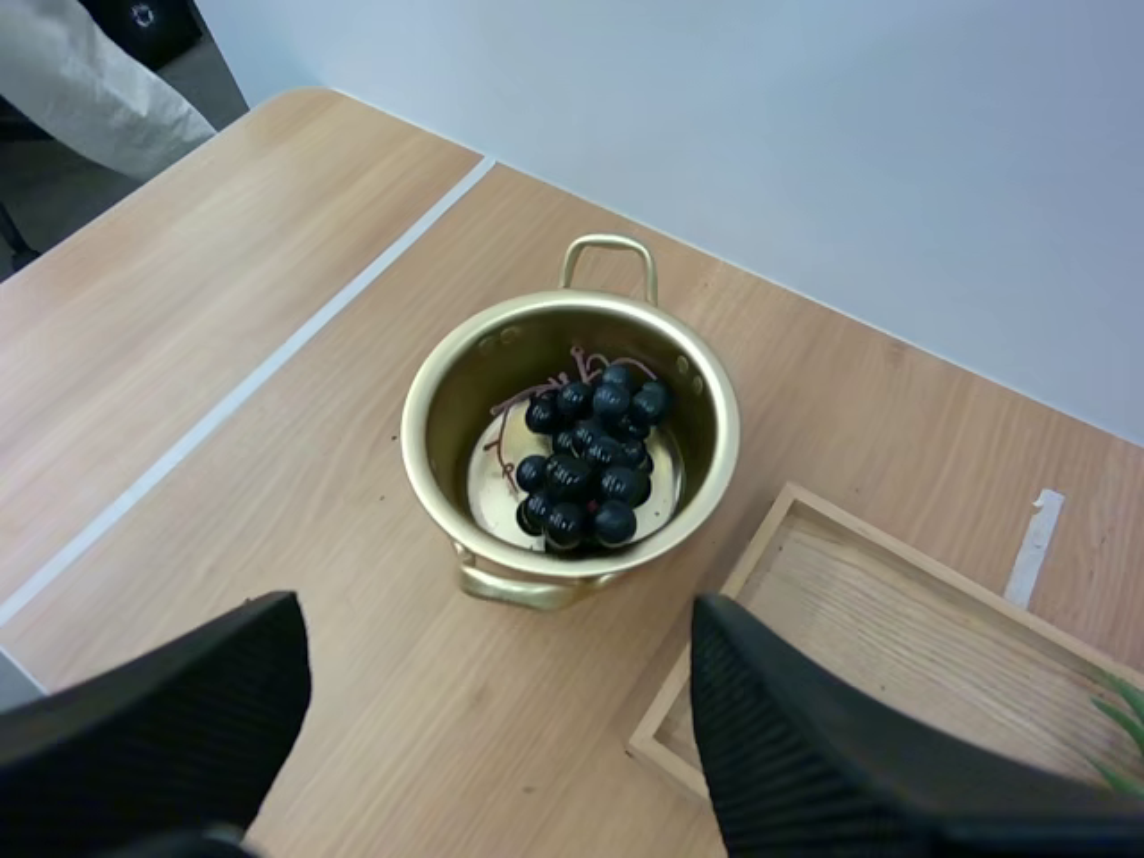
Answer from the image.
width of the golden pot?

16.4 cm

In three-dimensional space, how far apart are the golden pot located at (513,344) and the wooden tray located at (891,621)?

24.6 cm

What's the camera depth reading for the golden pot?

39.0 cm

